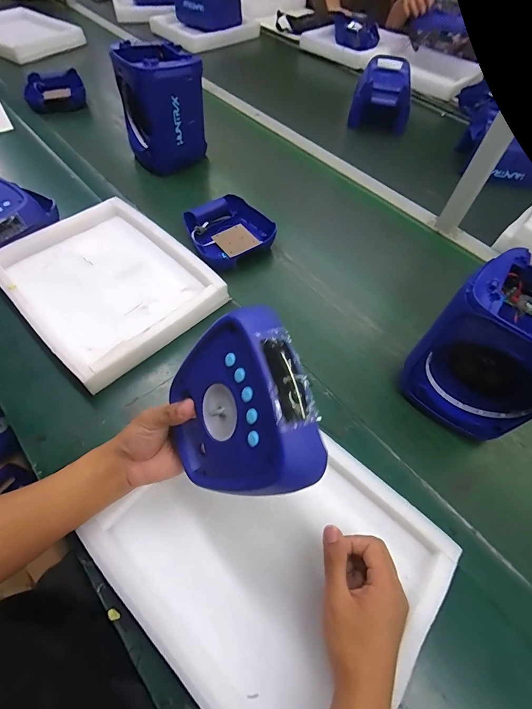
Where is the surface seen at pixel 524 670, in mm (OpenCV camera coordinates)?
(284, 347, 376)

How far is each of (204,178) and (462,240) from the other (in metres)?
0.66

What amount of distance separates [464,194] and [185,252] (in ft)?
2.01

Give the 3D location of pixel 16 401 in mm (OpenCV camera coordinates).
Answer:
(-380, 71, 520)

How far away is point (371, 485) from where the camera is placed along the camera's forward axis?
45.2 cm

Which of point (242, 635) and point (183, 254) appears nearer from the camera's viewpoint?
point (242, 635)

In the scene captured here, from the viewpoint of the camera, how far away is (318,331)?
65.2 cm

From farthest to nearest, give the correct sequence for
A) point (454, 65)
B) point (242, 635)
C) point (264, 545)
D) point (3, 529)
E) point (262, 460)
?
point (454, 65), point (264, 545), point (242, 635), point (3, 529), point (262, 460)

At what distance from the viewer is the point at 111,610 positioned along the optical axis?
1.274 feet

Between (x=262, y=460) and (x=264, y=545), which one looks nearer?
(x=262, y=460)

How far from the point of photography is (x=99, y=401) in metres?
0.52

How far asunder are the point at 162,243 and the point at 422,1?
1.41 m

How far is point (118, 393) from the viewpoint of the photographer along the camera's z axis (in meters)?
0.54

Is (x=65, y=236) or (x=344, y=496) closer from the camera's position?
(x=344, y=496)

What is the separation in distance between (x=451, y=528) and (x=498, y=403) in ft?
0.62

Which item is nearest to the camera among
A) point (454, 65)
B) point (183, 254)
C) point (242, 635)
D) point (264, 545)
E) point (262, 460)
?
point (262, 460)

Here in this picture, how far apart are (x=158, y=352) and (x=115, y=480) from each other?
242mm

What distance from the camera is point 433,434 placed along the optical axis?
54.1 centimetres

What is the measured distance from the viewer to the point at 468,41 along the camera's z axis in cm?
144.0

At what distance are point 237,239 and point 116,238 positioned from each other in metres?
0.24

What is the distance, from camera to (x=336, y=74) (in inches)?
56.78

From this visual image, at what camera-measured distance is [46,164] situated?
867 mm

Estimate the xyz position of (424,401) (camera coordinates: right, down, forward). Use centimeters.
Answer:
(24.5, 7.3, 52.8)
